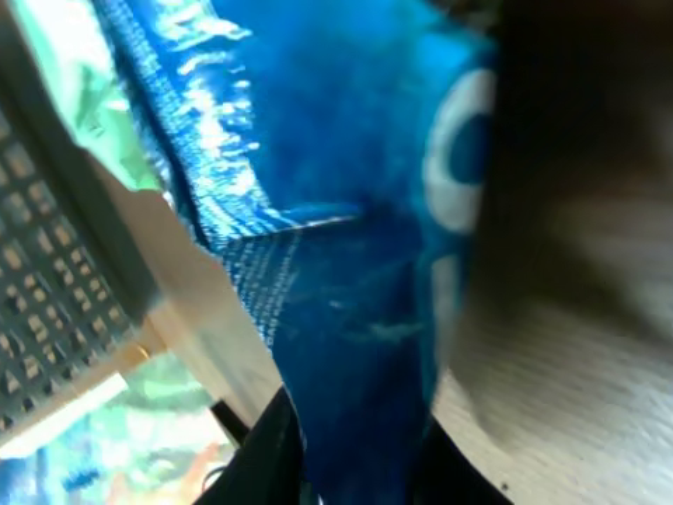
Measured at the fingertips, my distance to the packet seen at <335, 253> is 4.0 cm.
